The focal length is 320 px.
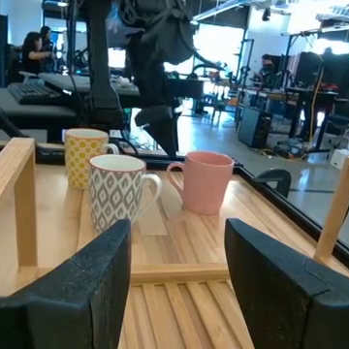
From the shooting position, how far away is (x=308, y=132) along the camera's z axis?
480.2 cm

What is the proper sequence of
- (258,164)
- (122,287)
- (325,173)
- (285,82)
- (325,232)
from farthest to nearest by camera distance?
1. (285,82)
2. (325,173)
3. (258,164)
4. (325,232)
5. (122,287)

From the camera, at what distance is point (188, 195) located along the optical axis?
1.931 ft

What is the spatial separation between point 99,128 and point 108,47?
7.12 inches

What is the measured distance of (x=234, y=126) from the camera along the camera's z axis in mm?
5624

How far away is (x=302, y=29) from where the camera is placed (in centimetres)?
501.8

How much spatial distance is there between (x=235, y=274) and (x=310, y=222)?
1.731 feet

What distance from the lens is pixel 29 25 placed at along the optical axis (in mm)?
4477

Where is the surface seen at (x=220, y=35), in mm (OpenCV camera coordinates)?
(718, -2196, 5042)

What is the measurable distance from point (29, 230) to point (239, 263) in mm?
259

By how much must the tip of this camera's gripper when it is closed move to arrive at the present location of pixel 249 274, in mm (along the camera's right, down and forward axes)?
(18, 8, -22)

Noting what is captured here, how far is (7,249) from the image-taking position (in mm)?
394

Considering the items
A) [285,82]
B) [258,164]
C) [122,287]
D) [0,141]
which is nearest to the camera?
[122,287]

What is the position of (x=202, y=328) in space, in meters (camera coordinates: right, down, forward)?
(0.028, 0.156, 0.321)

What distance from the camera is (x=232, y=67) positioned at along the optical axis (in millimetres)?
5139

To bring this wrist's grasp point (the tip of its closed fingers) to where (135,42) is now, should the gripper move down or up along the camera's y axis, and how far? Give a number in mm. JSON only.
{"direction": "up", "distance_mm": 238}

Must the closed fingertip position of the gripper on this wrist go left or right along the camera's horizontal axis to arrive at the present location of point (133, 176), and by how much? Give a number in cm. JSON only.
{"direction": "left", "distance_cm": 6.1}

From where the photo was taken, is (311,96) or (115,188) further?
(311,96)

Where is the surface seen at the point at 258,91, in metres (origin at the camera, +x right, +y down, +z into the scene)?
(1.252, -1.247, 4.849)

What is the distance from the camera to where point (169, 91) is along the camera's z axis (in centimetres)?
53.7

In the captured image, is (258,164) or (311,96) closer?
(258,164)

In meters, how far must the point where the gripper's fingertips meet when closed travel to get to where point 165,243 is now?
0.37

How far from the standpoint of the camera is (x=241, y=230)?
0.315 ft

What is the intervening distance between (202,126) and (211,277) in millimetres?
4972

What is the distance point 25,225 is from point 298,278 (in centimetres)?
28.4

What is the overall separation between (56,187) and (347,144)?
4983mm

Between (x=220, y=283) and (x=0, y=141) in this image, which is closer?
(x=220, y=283)
